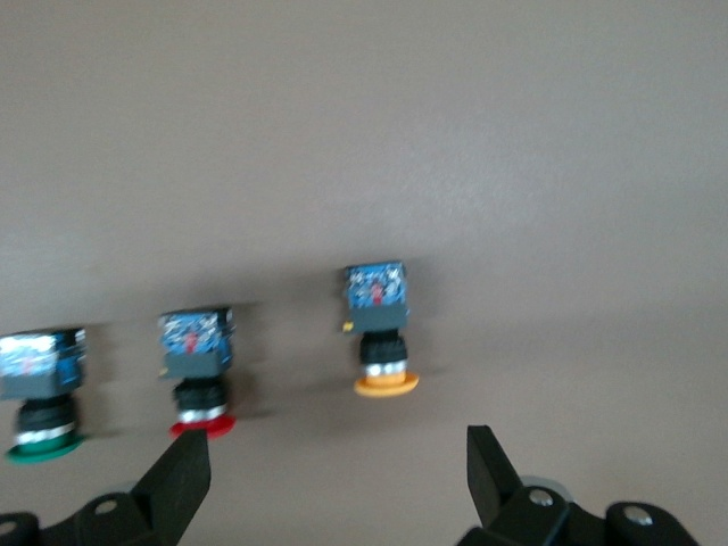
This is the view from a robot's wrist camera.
- Tell me the along-axis distance from the gripper's tips to the button located at (381, 328). Use a full sentence.
- The button located at (381, 328) lies ahead of the gripper tips, along the gripper axis, by 10.0 cm.
- Operator check: the button located at (381, 328) left or right of TCP? Use a full sentence.
- The side of the gripper that the button located at (381, 328) is on is the right.
- Would the jaws have to travel up or down in the wrist-cam image to be aimed directly at the button located at (381, 328)? Use a full sentence.
- To be aimed dead at the button located at (381, 328), I should move in my camera view up.
